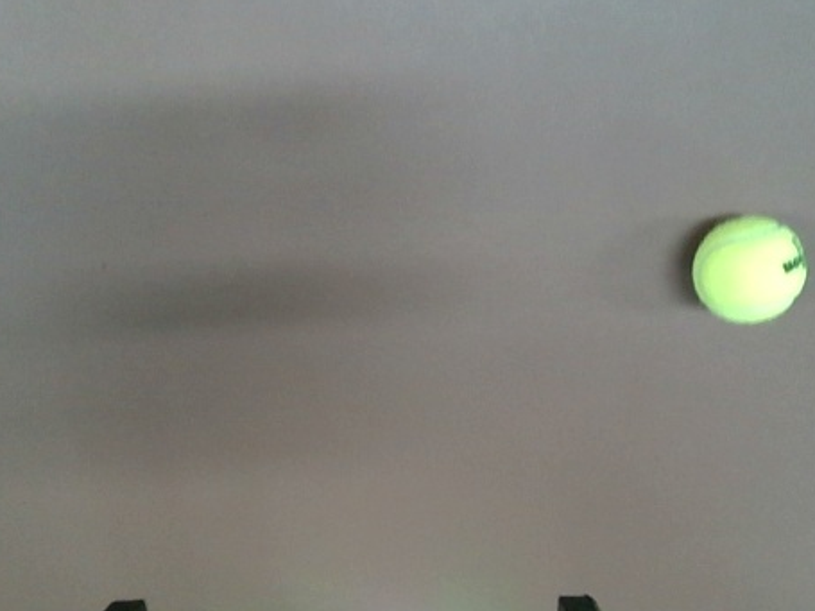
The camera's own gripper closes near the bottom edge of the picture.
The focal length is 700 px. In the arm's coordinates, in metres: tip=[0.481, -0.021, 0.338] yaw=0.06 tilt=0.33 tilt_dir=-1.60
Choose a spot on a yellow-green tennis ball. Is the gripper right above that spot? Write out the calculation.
Yellow-green tennis ball: pixel (747, 269)
Where the gripper would land: (393, 225)
Offset right in the image ≈ 0.225 m
Offset up in the image ≈ -0.016 m
Image right, in the arm's axes = (cos(yaw), sin(yaw)) = (cos(0.06), sin(0.06)) = (0.998, 0.060)
Image up, in the arm's axes = (-sin(yaw), cos(yaw)) = (-0.060, 0.998)
Move = offset right × image right + offset up × image up = 0.225 × (0.998, 0.060) + (-0.016) × (-0.060, 0.998) = (0.226, -0.002) m
New position = tip + move = (0.481, -0.021) + (0.226, -0.002) = (0.707, -0.023) m
Distance to move = √(0.226² + (-0.002)²) = 0.226 m
Lined up (within 0.02 m)? 0.226 ≥ 0.02, so no
